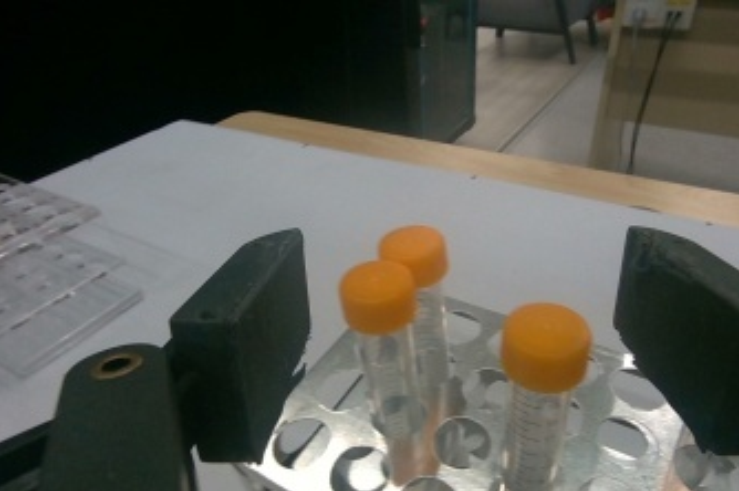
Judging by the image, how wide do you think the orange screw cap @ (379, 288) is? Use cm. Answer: 1.9 cm.
